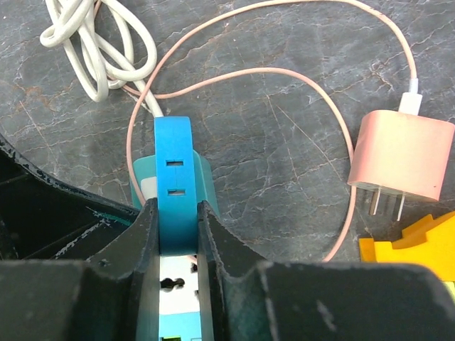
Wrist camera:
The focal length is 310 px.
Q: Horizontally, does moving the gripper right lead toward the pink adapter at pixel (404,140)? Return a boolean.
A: True
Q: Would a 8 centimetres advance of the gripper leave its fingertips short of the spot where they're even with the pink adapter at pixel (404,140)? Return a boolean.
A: False
